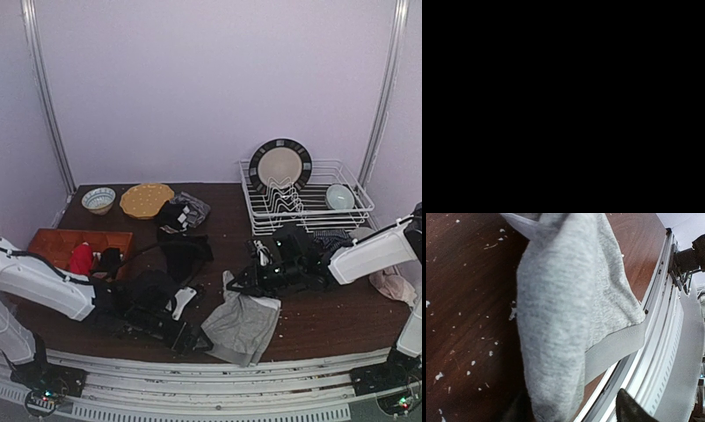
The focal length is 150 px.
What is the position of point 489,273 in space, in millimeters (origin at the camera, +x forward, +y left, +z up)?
(93, 59, 35)

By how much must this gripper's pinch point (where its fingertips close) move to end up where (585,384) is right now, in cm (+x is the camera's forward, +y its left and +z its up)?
(3.0, -1.3, -0.4)

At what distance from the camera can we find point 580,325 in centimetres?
7.3

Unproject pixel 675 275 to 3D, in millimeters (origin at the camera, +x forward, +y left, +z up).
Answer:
(279, -256, 112)

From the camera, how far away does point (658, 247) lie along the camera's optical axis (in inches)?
10.71

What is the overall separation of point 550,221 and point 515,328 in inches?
2.91

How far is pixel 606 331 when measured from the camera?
0.13 metres

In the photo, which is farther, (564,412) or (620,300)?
(620,300)

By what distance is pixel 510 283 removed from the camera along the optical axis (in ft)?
0.33

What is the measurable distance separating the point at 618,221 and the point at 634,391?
0.26 metres

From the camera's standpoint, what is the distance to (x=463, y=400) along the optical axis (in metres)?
0.07

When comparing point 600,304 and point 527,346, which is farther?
point 600,304

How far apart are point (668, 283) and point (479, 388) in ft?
1.20

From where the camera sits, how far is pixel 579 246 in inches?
2.61

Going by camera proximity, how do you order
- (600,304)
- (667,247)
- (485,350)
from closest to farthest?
(485,350) < (600,304) < (667,247)

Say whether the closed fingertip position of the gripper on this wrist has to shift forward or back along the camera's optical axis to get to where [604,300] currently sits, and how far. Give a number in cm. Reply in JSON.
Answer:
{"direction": "forward", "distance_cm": 3.8}

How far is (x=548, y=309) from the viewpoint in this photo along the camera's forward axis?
0.227 feet

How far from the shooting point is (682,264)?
0.29 metres

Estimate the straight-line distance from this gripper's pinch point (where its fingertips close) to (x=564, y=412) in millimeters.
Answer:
16

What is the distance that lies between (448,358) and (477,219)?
0.369 ft

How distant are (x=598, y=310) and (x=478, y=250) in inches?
4.36

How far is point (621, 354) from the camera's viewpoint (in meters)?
0.14

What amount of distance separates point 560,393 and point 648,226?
384 millimetres

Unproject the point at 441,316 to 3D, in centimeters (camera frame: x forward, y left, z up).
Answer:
(7.2, 8.6, 0.4)

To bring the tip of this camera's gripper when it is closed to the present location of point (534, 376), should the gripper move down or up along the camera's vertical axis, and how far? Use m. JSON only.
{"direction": "up", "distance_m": 0.022}

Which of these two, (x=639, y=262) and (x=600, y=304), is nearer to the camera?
(x=600, y=304)

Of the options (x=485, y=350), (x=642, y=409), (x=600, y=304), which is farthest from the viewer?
(x=600, y=304)
